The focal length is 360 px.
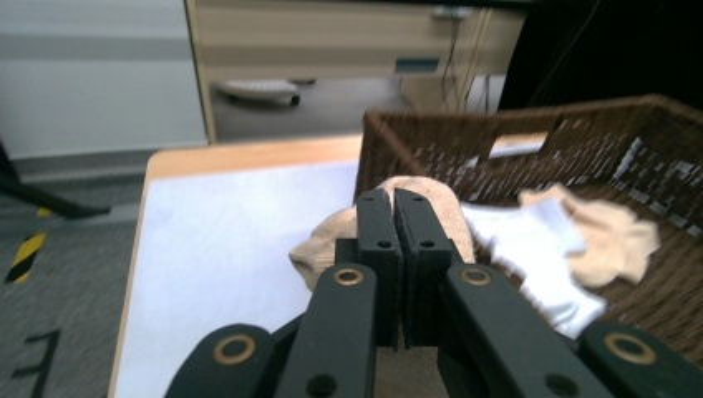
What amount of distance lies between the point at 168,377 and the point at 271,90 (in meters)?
1.84

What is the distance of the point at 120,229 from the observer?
1.15 meters

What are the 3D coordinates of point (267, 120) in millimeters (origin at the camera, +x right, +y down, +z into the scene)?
(-438, -411, 1872)

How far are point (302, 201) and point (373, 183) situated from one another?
117 mm

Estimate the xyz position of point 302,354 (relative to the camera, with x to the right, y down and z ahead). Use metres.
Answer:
(-0.007, 0.023, 0.052)

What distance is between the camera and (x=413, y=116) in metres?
0.32

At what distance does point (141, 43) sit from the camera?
1.20 metres

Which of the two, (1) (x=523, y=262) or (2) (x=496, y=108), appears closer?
(1) (x=523, y=262)

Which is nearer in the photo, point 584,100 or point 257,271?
point 257,271

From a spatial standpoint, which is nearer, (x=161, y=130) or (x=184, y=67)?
(x=184, y=67)

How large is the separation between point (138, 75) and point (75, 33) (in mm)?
197

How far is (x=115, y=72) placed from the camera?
1.22 m

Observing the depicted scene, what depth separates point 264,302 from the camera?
0.29 metres

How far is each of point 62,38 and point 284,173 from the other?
3.836 ft

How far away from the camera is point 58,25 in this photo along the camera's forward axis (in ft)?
3.60

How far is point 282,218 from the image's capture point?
37.4 cm

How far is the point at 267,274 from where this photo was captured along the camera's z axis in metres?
0.32
